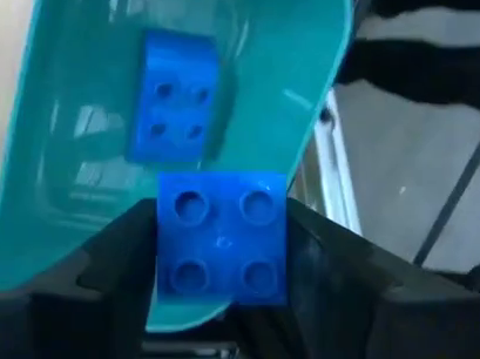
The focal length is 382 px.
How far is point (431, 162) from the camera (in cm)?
109.9
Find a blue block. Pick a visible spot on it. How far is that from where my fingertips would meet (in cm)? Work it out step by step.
Where the fingertips would meet: pixel (221, 217), depth ≈ 11.0 cm
Blue block: pixel (222, 239), depth ≈ 9.0 cm
Forward = object depth - fingertip depth = 9.0 - 11.0 = -2.0 cm
Right of the fingertips ≈ -0.2 cm
Down from the fingertips ≈ 0.2 cm
Distance = sqrt(forward^2 + right^2 + down^2) = sqrt((-2.0)^2 + (-0.2)^2 + 0.2^2) = 2.0 cm
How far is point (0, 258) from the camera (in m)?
0.149
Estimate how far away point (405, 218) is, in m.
1.152
